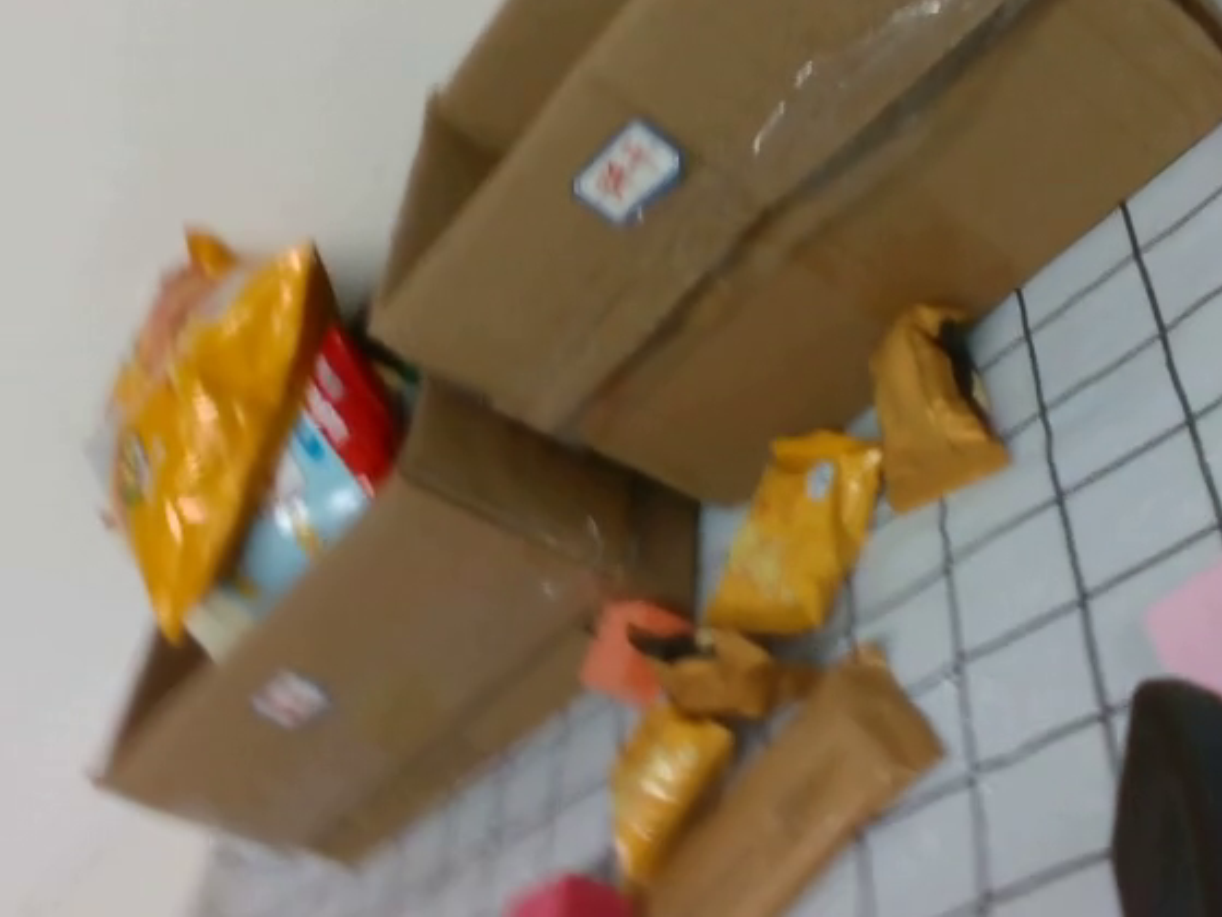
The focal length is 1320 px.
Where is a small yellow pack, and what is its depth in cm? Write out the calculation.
Position in the image: (677, 754)
Edge pixels: (615, 847), (699, 722)
Apparent span = √((699 - 615)² + (847 - 722)²) = 151 px
True span ≈ 5.5 cm
Distance = focal length × true span / apparent span = 1320 × 5.5 / 151 = 48.1 cm
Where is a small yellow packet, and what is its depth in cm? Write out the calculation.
Position in the image: (797, 544)
Edge pixels: (761, 633), (841, 434)
Apparent span = √((841 - 761)² + (633 - 434)²) = 214 px
True span ≈ 8.3 cm
Distance = focal length × true span / apparent span = 1320 × 8.3 / 214 = 51.2 cm
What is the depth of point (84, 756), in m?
1.034
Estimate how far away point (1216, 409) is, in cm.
42.1
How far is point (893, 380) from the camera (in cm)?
48.5
